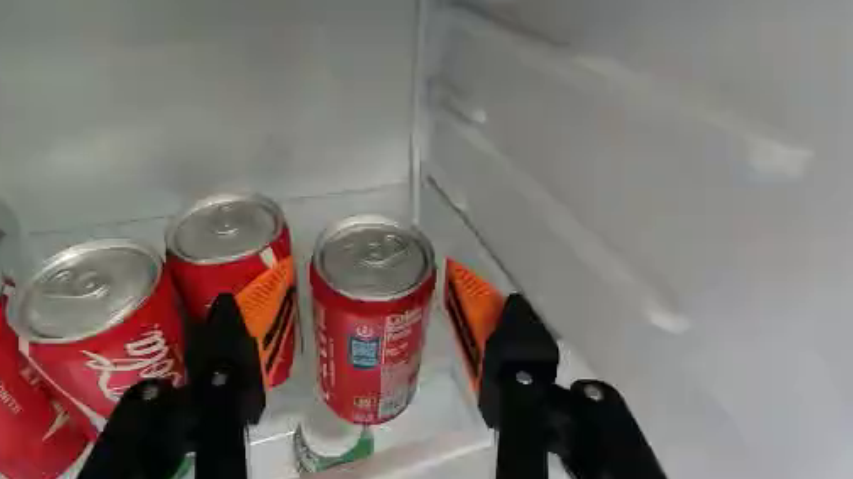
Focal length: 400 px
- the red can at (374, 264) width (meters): 0.05
